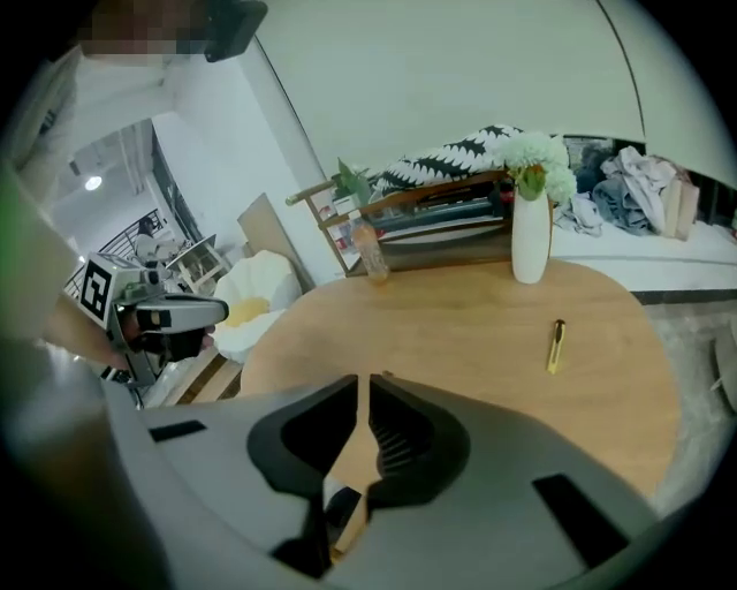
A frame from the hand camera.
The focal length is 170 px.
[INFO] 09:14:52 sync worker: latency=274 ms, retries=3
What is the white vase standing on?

The wooden table

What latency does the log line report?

274 ms

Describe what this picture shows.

A gripper points toward a round-edged wooden table with a yellow cutter, a bottle and a white vase of pale flowers on it, with a bench and a pile of clothes behind.

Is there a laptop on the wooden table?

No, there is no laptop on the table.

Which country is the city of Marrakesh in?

Morocco

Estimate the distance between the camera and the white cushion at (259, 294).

approximately 51.9in

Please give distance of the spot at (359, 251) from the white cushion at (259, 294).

approximately 47.8in

